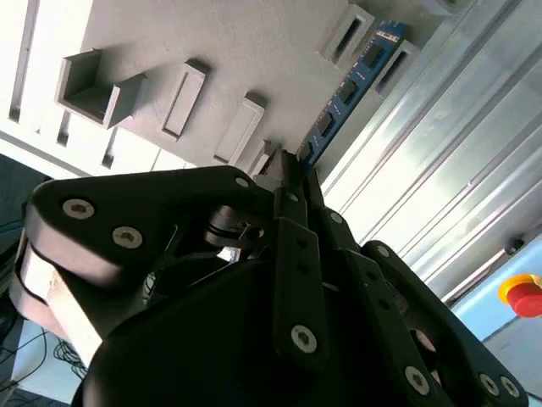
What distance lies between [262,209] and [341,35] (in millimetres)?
142

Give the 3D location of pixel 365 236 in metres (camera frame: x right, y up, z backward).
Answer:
(0.090, -0.034, -0.315)

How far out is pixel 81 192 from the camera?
8.0cm

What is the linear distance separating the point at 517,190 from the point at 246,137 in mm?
232

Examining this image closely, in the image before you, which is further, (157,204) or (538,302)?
(538,302)

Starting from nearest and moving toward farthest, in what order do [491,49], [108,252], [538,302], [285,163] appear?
[108,252] → [285,163] → [491,49] → [538,302]

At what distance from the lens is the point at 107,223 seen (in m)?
0.075

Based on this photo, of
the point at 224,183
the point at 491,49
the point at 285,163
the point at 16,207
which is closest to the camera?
the point at 224,183

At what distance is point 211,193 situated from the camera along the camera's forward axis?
0.339 feet

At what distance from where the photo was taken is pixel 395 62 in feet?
0.696

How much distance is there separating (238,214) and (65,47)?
0.225 m

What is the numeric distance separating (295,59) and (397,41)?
118 millimetres

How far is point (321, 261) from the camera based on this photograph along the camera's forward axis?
4.52 inches

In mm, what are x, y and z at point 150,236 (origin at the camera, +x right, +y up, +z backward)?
(-28, -8, -78)

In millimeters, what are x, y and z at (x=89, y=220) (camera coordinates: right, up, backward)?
(-40, -4, -74)

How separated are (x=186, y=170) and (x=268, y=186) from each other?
3.7cm

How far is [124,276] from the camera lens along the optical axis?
0.069 metres

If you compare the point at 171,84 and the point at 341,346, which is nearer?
the point at 341,346

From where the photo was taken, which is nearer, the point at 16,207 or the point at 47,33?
the point at 47,33

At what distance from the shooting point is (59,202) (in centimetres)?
7.4

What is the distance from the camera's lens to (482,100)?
0.806 feet

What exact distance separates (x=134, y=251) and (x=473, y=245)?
32.6 centimetres

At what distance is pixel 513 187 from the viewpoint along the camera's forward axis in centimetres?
27.9
